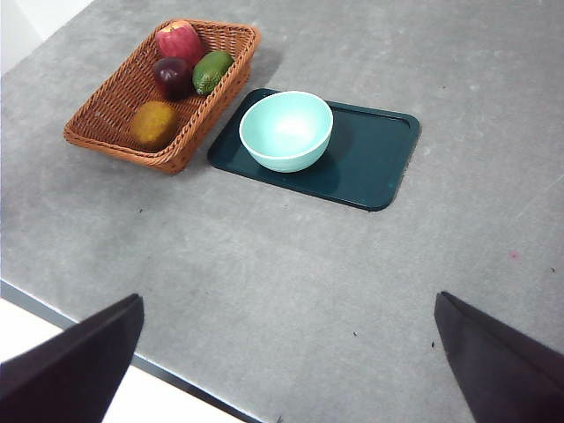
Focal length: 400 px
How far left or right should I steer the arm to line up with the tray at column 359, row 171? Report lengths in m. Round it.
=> 0.09 right
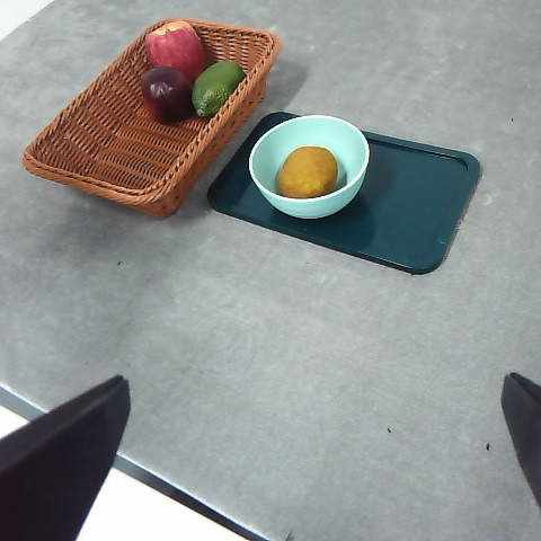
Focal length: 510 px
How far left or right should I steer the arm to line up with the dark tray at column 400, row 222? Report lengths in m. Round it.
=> 0.09 right
